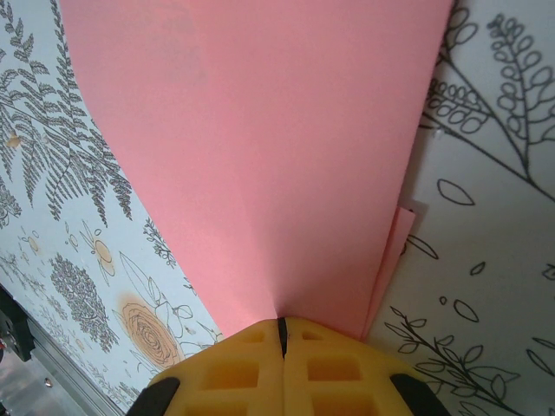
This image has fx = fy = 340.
> What's the distance to the paper near (261, 156) from the camera position (m)? Tell me briefly.
About 0.073 m from the camera.
> Would the spot at pixel (453, 342) be more than 0.1 m from the camera in this shot? Return a boolean.
False
> Looking at this photo, what's the depth of the spot at pixel (205, 120) (m)? Tell me briefly.
Roughly 0.079 m from the viewpoint.
> What's the depth to the spot at pixel (140, 90) (m)? Tell me briefly.
I'd say 0.088 m.
> Compute the depth of the spot at pixel (205, 91) in camera coordinates. Measure in m. Tell me briefly.
0.075 m, roughly.
> Tell me if the spot at pixel (437, 322) is beyond 0.044 m from the camera. Return a boolean.
True
> If you stretched a string from the spot at pixel (205, 91) straight to the paper near (261, 156), how long would it be (m)? Tell me briefly.
Looks like 0.020 m.
